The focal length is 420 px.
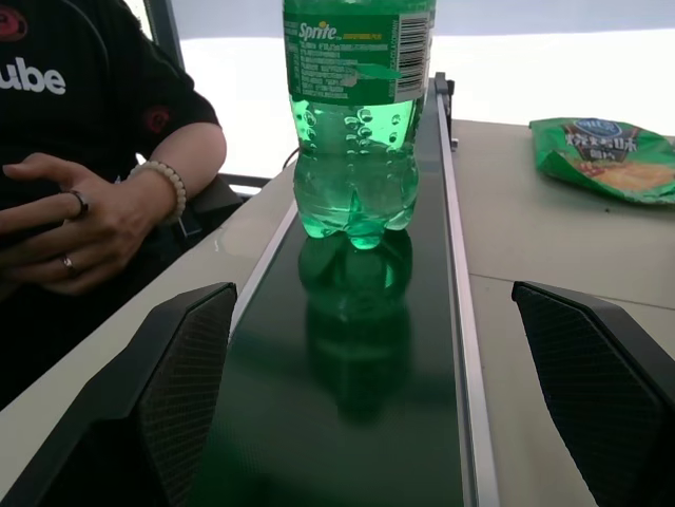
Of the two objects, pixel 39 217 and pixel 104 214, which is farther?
pixel 104 214

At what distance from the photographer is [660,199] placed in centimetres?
35.2

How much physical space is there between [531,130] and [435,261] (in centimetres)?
43.5

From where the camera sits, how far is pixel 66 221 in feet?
1.199

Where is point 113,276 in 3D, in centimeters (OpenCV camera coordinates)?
(-23.0, 2.0, 42.4)

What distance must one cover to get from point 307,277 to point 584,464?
5.07 inches

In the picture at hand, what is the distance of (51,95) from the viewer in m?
0.515

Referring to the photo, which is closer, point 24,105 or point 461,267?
point 461,267

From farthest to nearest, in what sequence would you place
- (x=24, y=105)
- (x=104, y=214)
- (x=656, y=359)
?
(x=24, y=105) > (x=104, y=214) > (x=656, y=359)

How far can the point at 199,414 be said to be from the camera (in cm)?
7.7

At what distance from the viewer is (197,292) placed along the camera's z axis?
8.9 centimetres

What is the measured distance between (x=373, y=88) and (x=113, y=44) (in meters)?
0.592

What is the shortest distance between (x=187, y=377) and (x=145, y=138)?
640 millimetres

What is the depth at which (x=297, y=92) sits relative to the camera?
0.588 feet

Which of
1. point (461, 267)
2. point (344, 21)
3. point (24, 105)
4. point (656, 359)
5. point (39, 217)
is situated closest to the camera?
point (656, 359)

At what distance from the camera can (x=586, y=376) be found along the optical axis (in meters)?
0.073

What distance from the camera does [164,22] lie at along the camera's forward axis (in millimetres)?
904

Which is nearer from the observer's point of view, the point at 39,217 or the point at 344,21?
the point at 344,21

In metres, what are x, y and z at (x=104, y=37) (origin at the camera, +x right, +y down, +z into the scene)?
(-0.331, -0.313, 0.584)

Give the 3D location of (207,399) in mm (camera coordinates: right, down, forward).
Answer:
(-25, 28, 81)

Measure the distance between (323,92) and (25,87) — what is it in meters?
0.505

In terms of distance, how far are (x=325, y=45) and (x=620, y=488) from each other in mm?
159

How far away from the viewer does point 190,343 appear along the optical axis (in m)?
0.074
